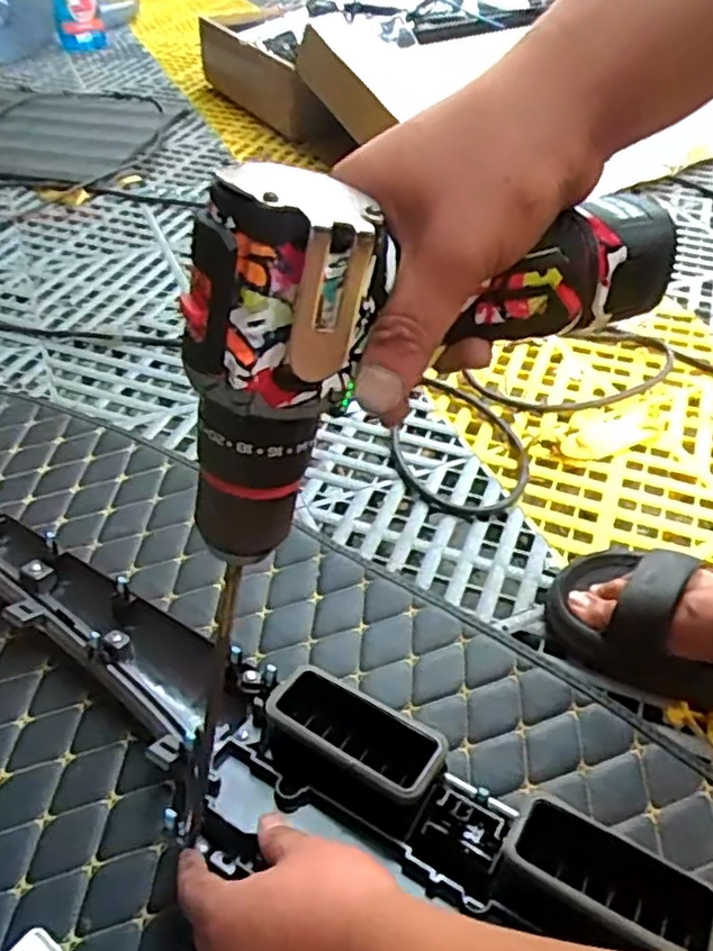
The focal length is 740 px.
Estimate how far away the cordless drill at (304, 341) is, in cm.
30.3
